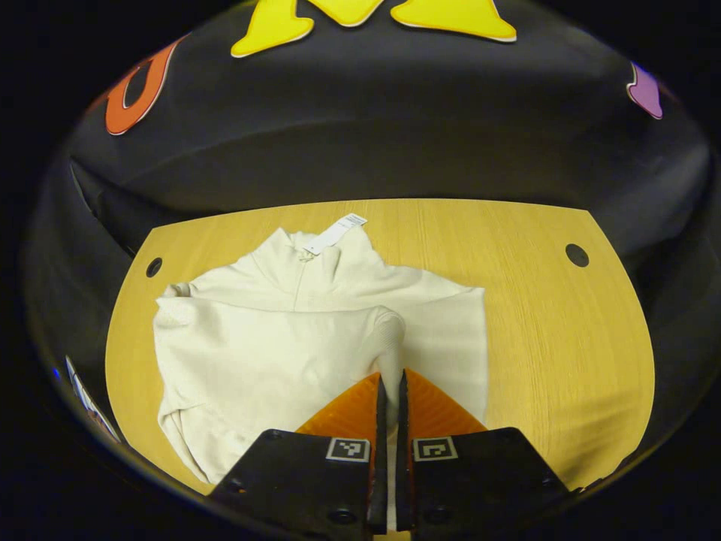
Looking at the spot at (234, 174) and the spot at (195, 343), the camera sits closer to the spot at (195, 343).
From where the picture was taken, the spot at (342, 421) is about 85 mm away.
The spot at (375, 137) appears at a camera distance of 295 mm.
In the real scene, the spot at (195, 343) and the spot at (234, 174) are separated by 306 mm, point to point.
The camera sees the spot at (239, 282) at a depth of 343 mm.
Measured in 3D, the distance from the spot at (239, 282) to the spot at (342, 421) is 319 mm.
